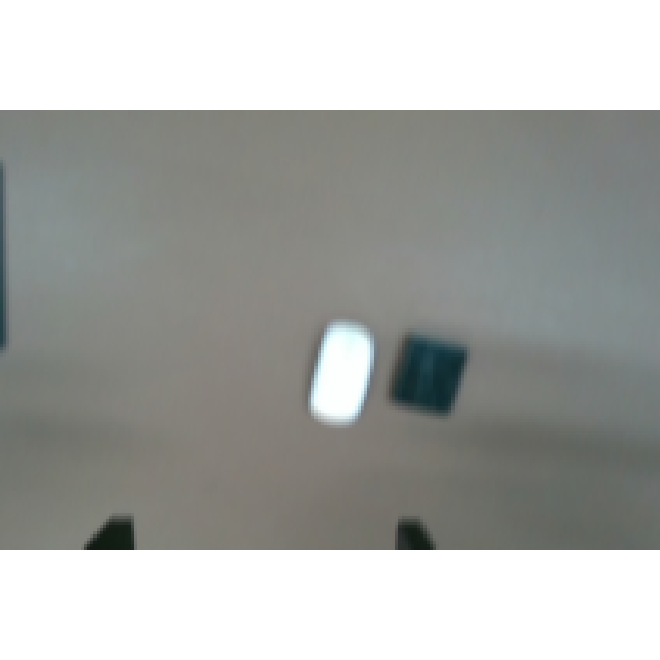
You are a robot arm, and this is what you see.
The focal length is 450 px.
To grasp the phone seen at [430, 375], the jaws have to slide right.
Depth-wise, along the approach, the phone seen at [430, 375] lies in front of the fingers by 367 millimetres.
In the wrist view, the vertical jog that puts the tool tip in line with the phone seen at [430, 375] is 31 millimetres up.
